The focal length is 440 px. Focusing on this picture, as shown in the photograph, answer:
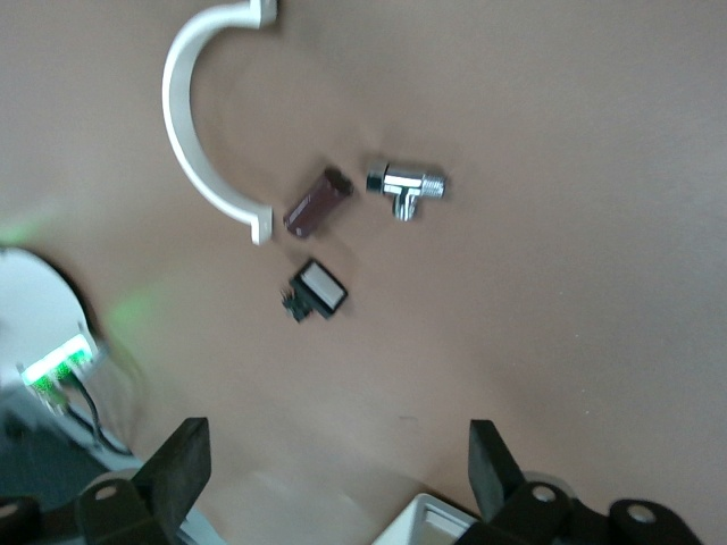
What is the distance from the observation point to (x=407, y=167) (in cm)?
33.8

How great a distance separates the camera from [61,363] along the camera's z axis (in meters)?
0.54

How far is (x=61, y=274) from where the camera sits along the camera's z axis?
0.54 meters

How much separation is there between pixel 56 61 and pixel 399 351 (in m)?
0.41

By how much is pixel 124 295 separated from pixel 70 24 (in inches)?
11.26

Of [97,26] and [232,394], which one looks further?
[232,394]

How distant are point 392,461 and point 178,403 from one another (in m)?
0.30

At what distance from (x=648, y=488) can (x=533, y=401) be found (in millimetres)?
143

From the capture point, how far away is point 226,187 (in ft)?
1.30

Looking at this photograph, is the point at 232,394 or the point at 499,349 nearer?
the point at 499,349

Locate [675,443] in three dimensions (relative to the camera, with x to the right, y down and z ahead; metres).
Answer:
(0.271, 0.146, 0.383)

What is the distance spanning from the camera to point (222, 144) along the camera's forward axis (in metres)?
0.38

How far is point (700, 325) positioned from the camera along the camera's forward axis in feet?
1.07

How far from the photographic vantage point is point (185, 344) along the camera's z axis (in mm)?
533

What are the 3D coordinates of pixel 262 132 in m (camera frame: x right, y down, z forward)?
(-0.086, -0.120, 0.362)

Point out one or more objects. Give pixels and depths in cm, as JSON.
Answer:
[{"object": "small black switch", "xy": [318, 291], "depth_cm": 39.2}, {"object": "brown block", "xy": [317, 201], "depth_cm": 34.6}, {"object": "white curved clip", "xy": [180, 118], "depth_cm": 36.5}, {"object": "chrome fitting", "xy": [408, 189], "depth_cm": 32.6}]

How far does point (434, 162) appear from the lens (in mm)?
330

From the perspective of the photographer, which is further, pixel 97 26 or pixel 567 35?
pixel 97 26
